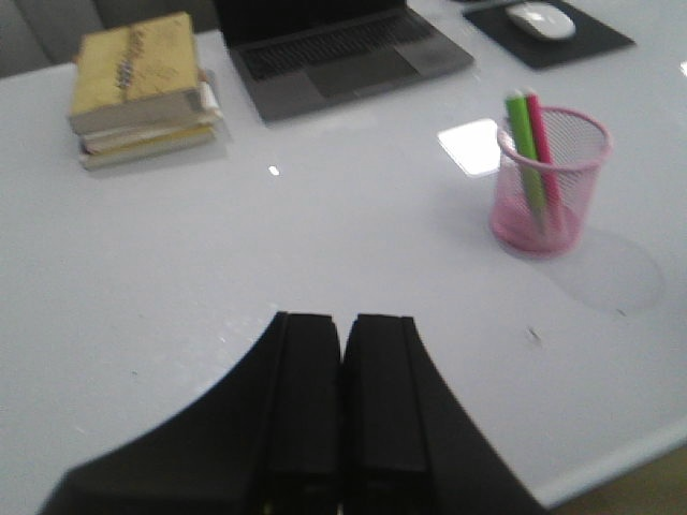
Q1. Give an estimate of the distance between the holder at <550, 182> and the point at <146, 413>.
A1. 0.346 metres.

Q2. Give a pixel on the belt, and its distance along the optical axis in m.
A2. Belt not found.

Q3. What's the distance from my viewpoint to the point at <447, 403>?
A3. 0.085 metres.

